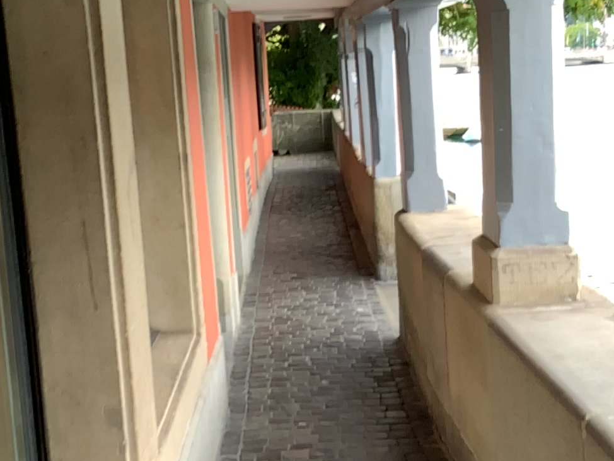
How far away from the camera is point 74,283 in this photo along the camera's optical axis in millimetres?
2354

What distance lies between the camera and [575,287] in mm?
3273

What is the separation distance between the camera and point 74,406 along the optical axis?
240cm

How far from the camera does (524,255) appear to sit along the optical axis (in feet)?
10.8

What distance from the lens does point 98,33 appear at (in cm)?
229

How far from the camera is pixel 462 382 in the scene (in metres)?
3.72

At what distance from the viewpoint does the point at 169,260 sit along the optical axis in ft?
12.7

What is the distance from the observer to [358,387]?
15.9ft

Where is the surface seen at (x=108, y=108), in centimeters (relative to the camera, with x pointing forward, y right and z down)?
(231, -46, -28)

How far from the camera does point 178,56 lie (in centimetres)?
385
